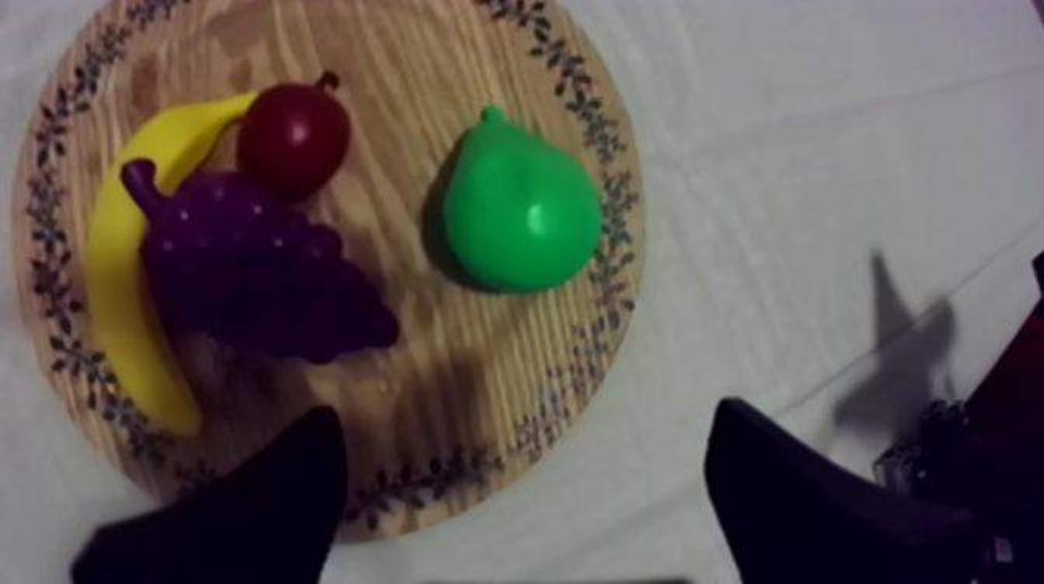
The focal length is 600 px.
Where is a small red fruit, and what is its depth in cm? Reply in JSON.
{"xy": [294, 137], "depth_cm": 22.7}
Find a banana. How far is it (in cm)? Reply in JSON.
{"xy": [115, 295], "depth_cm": 20.6}
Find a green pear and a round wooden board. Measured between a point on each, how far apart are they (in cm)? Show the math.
Green pear: pixel (518, 210), depth ≈ 24.1 cm
Round wooden board: pixel (465, 389), depth ≈ 29.2 cm
Gap across the image ≈ 8.4 cm
Depth gap = 29.2 - 24.1 = 5.1 cm
Straight-line distance = √(gap across the image² + depth gap²) = √(8.4² + 5.1²) = 9.8 cm
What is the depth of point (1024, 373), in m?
0.373
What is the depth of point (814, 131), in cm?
38.7
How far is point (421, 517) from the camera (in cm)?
27.7
